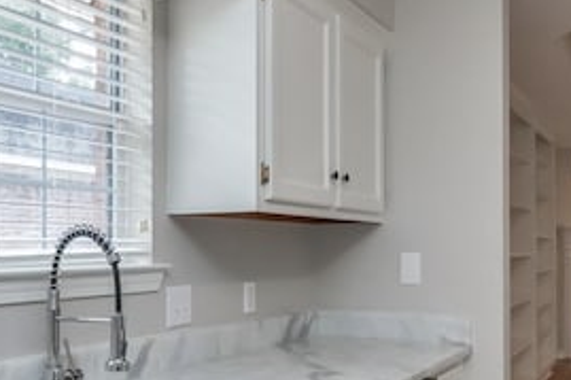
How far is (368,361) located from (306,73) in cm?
94

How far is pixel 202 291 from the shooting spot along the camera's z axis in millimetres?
2266

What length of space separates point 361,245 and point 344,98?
0.69m

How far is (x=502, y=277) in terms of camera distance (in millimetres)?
2669

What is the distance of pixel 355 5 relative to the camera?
2636 millimetres

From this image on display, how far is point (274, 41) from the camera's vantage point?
6.86ft

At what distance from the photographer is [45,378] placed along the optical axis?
1.55 metres

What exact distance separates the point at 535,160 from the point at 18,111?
5.76 m

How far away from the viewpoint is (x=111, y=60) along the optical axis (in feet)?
6.54

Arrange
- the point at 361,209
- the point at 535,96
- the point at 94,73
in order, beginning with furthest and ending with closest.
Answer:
the point at 535,96, the point at 361,209, the point at 94,73

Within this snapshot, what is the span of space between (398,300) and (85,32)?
1.63 meters

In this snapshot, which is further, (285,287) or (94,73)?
(285,287)

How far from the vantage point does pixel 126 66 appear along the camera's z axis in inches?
79.6

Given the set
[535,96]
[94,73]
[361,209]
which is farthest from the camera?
[535,96]

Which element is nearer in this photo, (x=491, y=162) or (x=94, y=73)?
(x=94, y=73)

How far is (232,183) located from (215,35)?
44 cm

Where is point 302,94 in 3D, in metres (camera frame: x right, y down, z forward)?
(0.05, -0.30, 2.25)

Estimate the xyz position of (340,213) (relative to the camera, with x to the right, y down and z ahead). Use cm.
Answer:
(19, 9, 250)

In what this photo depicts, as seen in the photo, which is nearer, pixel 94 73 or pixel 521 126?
pixel 94 73

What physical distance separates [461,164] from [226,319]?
1.10m

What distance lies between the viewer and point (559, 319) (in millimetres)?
8030

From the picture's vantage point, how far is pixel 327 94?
7.88 feet

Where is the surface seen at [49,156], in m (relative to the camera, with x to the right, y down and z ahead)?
(-0.61, -0.09, 1.78)
